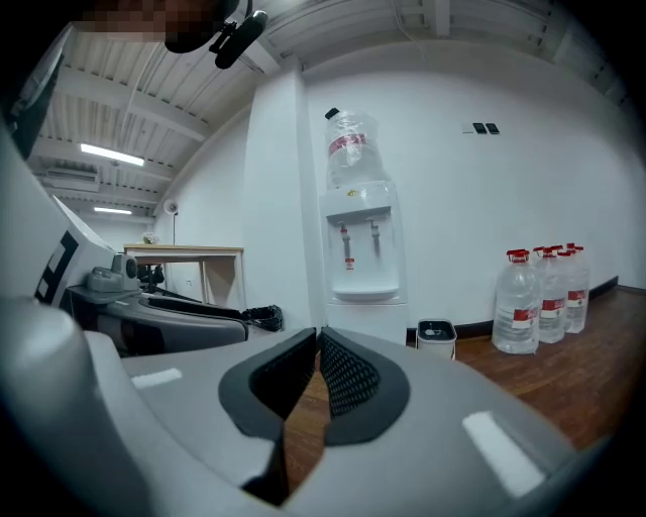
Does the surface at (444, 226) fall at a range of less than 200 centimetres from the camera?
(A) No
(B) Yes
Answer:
(B) Yes
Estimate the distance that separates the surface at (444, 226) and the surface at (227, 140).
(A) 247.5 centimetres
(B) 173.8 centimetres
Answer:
(A) 247.5 centimetres
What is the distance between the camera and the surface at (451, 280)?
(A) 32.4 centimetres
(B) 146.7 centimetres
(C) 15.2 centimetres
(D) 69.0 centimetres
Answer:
(D) 69.0 centimetres
